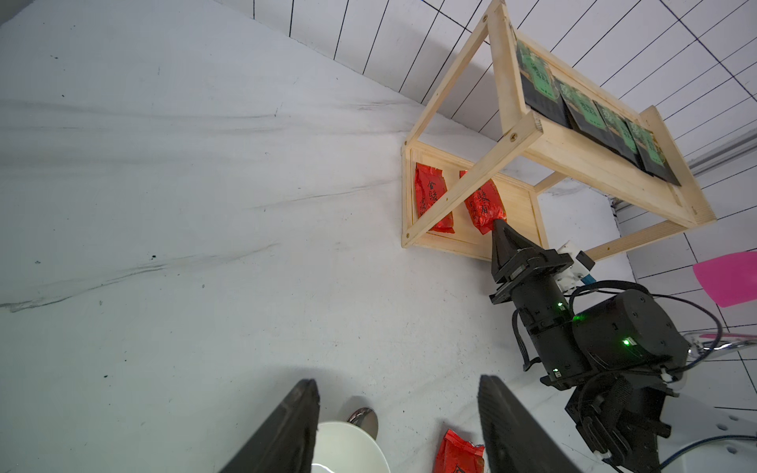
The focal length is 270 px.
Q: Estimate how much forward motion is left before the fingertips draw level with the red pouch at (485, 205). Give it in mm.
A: I'd say 318 mm.
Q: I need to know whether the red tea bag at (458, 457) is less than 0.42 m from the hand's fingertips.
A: Yes
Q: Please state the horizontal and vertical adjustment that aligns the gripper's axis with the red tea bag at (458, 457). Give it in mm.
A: Aligning the claw with the red tea bag at (458, 457) in gripper coordinates takes 74 mm right and 242 mm down.
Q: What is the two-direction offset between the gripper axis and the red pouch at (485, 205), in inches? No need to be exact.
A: To line the gripper up with the red pouch at (485, 205) in its own frame, it should move 6 in right and 2 in down.
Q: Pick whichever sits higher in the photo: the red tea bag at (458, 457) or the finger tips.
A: In the photo, the finger tips appear higher than the red tea bag at (458, 457).
